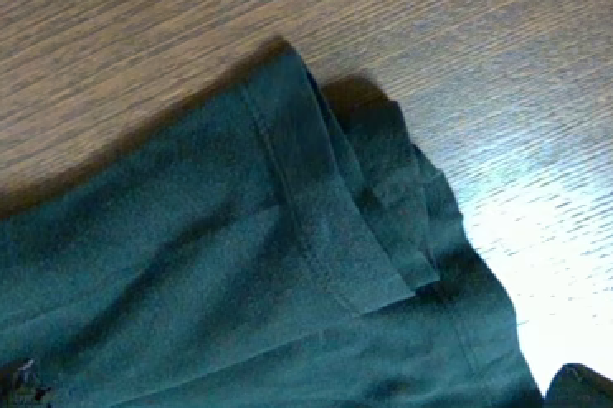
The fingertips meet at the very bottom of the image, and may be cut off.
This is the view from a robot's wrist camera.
- the dark cloth seen at (247, 296) ahead of fingertips along the approach axis (meters): 0.097
- the dark cloth seen at (247, 296) L/R of the jaws: left
